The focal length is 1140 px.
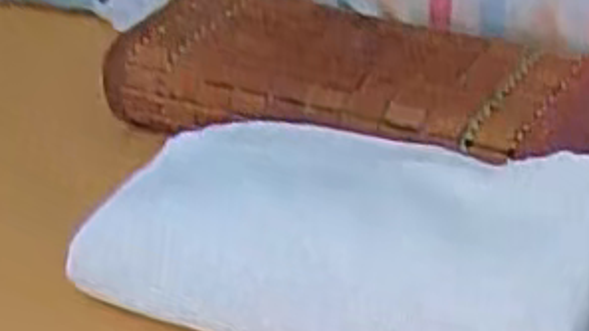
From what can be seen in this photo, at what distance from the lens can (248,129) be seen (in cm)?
83.2

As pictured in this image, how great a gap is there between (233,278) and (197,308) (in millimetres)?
39

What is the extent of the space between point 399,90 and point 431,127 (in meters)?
0.037

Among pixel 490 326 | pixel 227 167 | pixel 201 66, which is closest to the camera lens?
pixel 490 326

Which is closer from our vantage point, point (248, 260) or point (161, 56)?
point (248, 260)

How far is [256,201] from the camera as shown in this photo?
727 mm

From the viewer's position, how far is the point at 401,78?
32.54 inches

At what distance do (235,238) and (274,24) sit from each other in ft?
0.782

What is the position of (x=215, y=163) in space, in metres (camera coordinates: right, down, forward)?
(-0.052, -0.001, 0.771)

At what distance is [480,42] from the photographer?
33.22 inches

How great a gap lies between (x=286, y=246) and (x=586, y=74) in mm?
287

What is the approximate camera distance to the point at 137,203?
0.746 metres

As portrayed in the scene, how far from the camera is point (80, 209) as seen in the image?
89.4cm

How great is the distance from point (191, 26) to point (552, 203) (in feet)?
1.246

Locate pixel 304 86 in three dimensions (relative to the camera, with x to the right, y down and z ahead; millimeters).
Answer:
(8, -58, 846)

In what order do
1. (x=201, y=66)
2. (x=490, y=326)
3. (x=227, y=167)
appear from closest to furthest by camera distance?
(x=490, y=326)
(x=227, y=167)
(x=201, y=66)

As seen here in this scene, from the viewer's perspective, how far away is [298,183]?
0.737 meters

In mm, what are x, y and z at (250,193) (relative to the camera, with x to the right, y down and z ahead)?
(-27, 18, 733)

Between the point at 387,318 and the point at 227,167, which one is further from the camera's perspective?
the point at 227,167

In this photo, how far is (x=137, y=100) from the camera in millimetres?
925

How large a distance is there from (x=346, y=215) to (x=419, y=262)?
0.061 m

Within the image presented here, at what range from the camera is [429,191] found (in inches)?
27.64

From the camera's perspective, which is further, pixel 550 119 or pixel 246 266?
pixel 550 119
